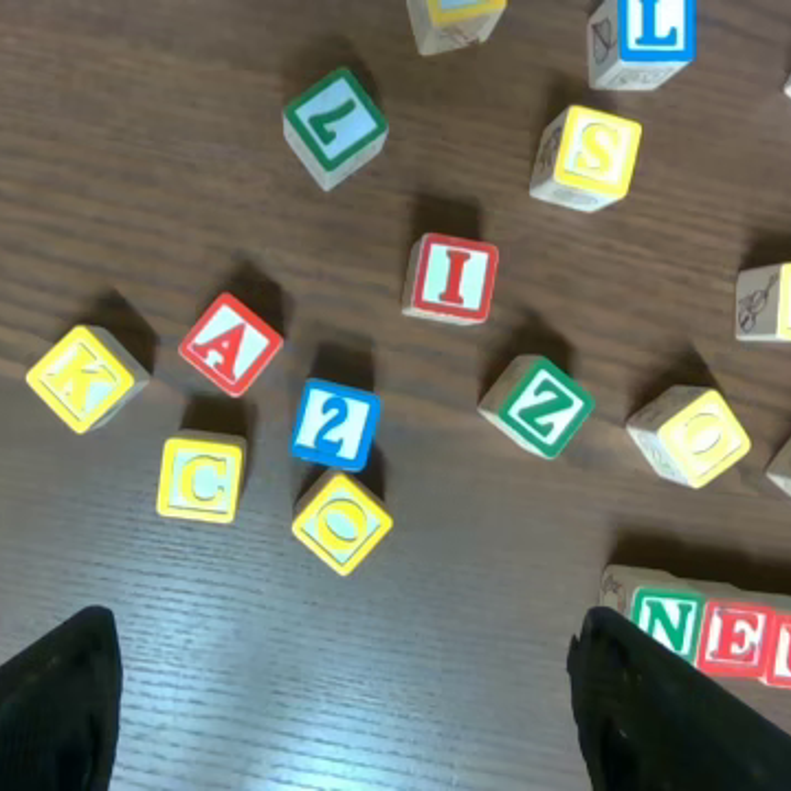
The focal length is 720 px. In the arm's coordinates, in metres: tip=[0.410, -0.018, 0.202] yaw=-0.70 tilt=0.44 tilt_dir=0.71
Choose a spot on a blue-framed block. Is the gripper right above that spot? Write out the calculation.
Blue-framed block: pixel (319, 451)
Spot straight below the gripper: (300, 463)
Error right in the image ≈ 0.006 m
Error up in the image ≈ 0.008 m
Image right, in the arm's axes = (cos(yaw), sin(yaw)) = (cos(-0.70), sin(-0.70)) = (0.765, -0.644)
Image up, in the arm's axes = (-sin(yaw), cos(yaw)) = (0.644, 0.765)
Move = error right × image right + error up × image up = 0.006 × (0.765, -0.644) + 0.008 × (0.644, 0.765) = (0.010, 0.002) m
Target = tip + move = (0.410, -0.018) + (0.010, 0.002) = (0.420, -0.016) m
Distance to move = √(0.010² + 0.002²) = 0.010 m
Lined up (within 0.02 m)? 0.010 < 0.02, so yes
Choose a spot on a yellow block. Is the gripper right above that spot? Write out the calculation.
Yellow block: pixel (343, 524)
Spot straight below the gripper: (300, 463)
Error right in the image ≈ 0.016 m
Error up in the image ≈ -0.021 m
Image right, in the arm's axes = (cos(yaw), sin(yaw)) = (cos(-0.70), sin(-0.70)) = (0.765, -0.644)
Image up, in the arm's axes = (-sin(yaw), cos(yaw)) = (0.644, 0.765)
Move = error right × image right + error up × image up = 0.016 × (0.765, -0.644) + (-0.021) × (0.644, 0.765) = (-0.001, -0.026) m
Target = tip + move = (0.410, -0.018) + (-0.001, -0.026) = (0.409, -0.044) m
Distance to move = √((-0.001)² + (-0.026)²) = 0.026 m
Lined up (within 0.02 m)? 0.026 ≥ 0.02, so no
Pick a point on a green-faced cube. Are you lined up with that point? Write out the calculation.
Green-faced cube: pixel (332, 121)
Spot straight below the gripper: (300, 463)
Error right in the image ≈ 0.010 m
Error up in the image ≈ 0.131 m
Image right, in the arm's axes = (cos(yaw), sin(yaw)) = (cos(-0.70), sin(-0.70)) = (0.765, -0.644)
Image up, in the arm's axes = (-sin(yaw), cos(yaw)) = (0.644, 0.765)
Move = error right × image right + error up × image up = 0.010 × (0.765, -0.644) + 0.131 × (0.644, 0.765) = (0.092, 0.094) m
Target = tip + move = (0.410, -0.018) + (0.092, 0.094) = (0.502, 0.076) m
Distance to move = √(0.092² + 0.094²) = 0.132 m
Lined up (within 0.02 m)? 0.132 ≥ 0.02, so no
